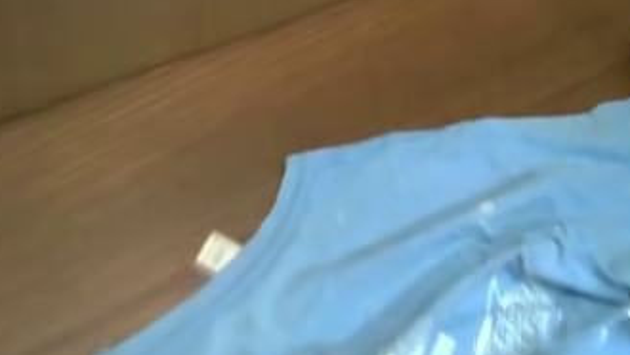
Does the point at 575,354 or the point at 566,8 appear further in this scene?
the point at 566,8

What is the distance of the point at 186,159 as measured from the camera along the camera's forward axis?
46.2 centimetres

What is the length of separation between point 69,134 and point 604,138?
17.89 inches

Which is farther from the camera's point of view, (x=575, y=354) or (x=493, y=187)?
(x=493, y=187)

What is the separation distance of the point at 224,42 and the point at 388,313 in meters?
0.26

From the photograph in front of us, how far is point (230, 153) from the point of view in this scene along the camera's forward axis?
47.3cm

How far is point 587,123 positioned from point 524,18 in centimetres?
13.0

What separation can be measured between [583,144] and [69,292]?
442 millimetres

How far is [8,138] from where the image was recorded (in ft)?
1.44

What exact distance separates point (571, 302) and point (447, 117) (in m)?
0.18

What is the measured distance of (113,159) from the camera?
1.471 feet

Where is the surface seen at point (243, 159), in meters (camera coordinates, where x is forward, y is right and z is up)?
(0.473, -0.055, 0.013)

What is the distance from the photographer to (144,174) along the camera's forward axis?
448mm

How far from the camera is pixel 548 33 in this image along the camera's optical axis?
2.057ft

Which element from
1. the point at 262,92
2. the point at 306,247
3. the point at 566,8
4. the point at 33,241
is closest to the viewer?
the point at 33,241

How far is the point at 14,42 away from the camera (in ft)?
1.30

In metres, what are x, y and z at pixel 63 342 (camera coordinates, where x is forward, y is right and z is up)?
(0.376, -0.157, -0.103)

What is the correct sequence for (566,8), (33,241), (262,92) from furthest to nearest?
(566,8), (262,92), (33,241)

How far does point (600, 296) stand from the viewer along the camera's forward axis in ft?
1.58

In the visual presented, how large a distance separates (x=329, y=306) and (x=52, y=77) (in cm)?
25.5

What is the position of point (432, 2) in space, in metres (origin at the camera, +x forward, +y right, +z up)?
(0.612, 0.113, 0.168)

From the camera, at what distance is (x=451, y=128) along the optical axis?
532 millimetres

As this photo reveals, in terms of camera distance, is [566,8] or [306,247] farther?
[566,8]
